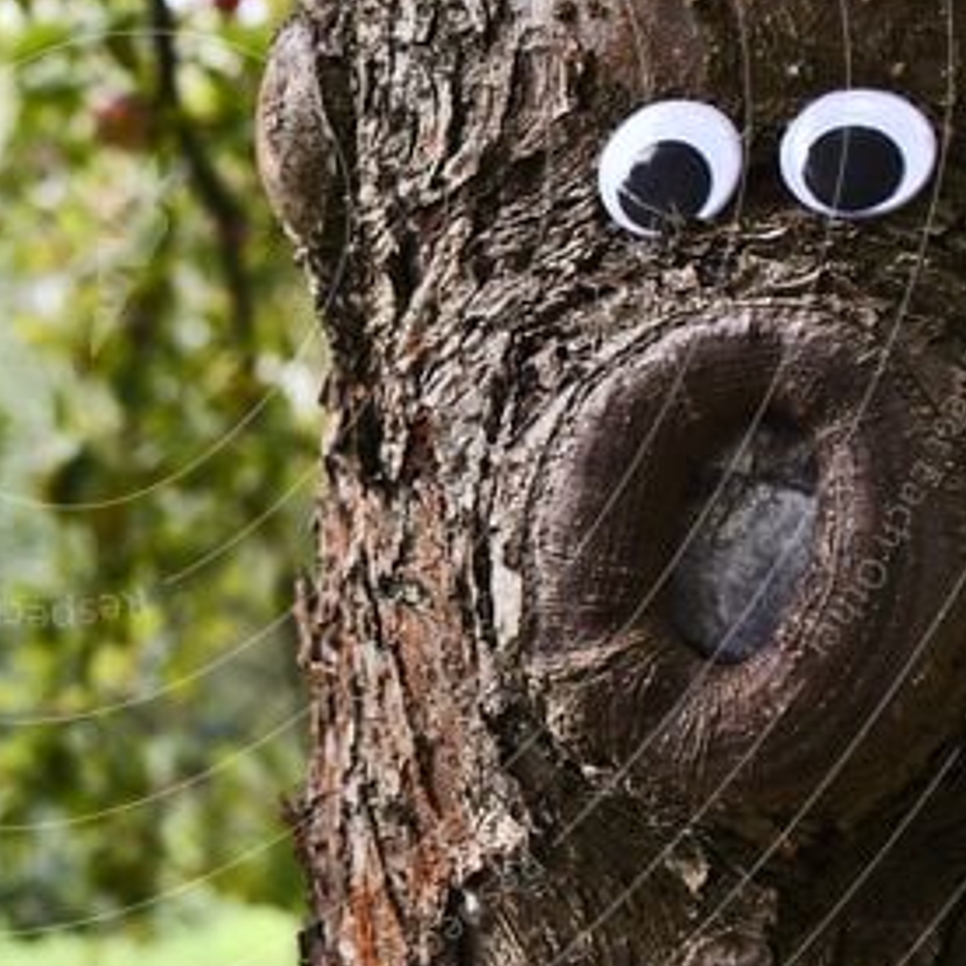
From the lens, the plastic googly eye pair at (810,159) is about 97 centimeters away.
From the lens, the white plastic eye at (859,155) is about 97 centimeters away.
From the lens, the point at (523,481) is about 96 centimeters away.
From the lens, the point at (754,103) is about 97 centimeters away.
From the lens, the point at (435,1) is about 99 centimeters away.
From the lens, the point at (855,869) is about 96 centimeters away.
